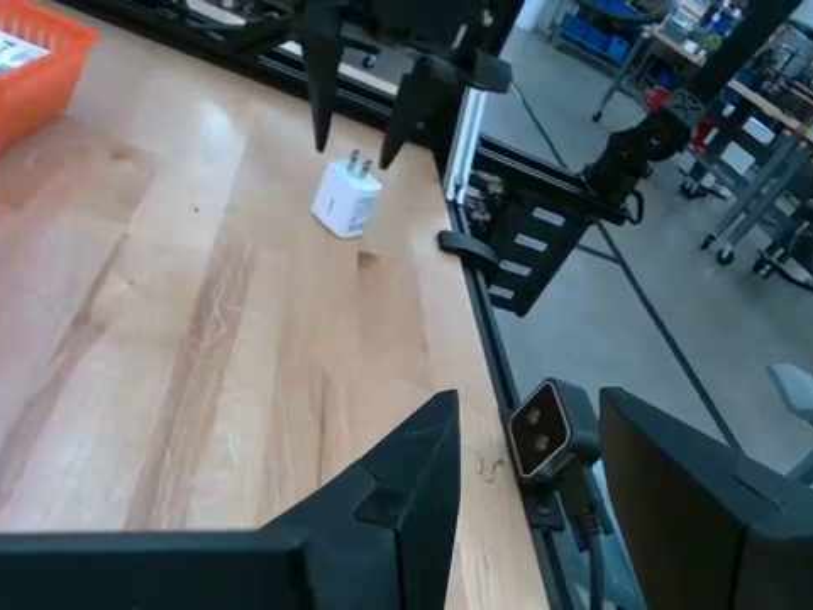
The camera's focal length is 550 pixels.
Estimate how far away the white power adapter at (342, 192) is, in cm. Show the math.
Physical size ≈ 4.3 cm
Edges: (321, 184), (374, 204)
Apparent size = √((374 - 321)² + (204 - 184)²) = 57 px
Depth = focal length × physical size / apparent size = 550 × 4.3 / 57 = 41.5 cm
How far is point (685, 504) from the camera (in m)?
0.070
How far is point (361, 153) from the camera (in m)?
0.551
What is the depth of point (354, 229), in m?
0.418
